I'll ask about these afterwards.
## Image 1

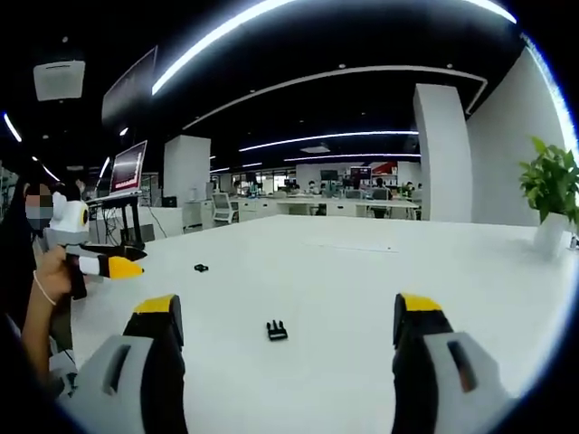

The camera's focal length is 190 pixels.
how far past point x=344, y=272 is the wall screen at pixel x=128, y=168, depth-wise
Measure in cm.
32.2
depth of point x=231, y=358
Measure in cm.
14.1
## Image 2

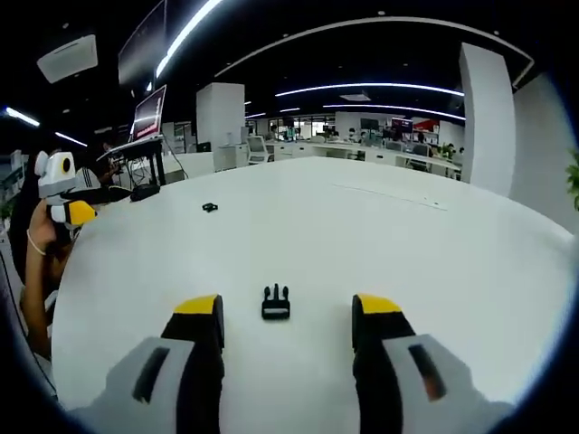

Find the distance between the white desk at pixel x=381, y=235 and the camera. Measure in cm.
22.6
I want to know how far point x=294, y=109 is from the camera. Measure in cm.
536.9
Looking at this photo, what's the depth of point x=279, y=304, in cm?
12.6
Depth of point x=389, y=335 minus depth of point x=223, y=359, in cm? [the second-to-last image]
2.2
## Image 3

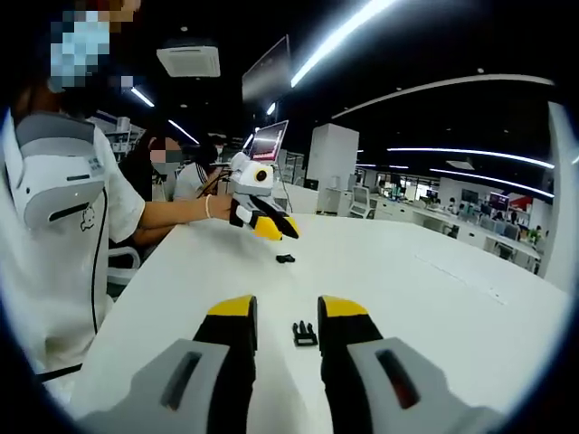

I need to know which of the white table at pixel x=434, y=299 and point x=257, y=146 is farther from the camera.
point x=257, y=146
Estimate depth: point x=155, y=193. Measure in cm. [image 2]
44.8
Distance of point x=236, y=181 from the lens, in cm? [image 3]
36.1
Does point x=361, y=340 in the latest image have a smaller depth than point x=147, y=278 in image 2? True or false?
true
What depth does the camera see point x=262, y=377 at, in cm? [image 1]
12.0
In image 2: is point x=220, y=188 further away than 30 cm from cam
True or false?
true
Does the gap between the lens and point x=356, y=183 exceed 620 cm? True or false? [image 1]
false
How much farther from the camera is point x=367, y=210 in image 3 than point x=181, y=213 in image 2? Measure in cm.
279.4
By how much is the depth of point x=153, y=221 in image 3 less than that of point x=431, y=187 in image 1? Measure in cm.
175.1
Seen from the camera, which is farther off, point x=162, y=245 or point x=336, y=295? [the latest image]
point x=162, y=245
